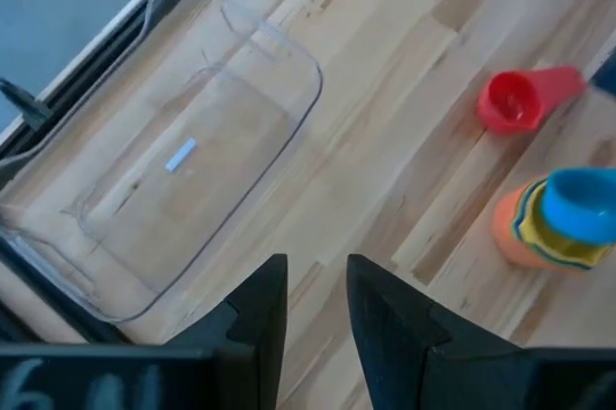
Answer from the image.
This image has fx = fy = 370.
Q1. Imagine wiping the image blank with a sideways stroke beginning at the left border. Does the blue cup at (593, 195) vanish ahead of the centre point? Answer in JSON.
A1. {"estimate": "no"}

Q2. If your eyes travel down the frame, which of the blue cup at (593, 195) or the red cup at (521, 95) is the final one they meet? Answer in JSON.
A2. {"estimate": "the blue cup"}

Q3. A card covers exactly one half of the image, left or right. Which half must it be if the blue cup at (593, 195) is hidden? Answer in JSON.
A3. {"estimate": "right"}

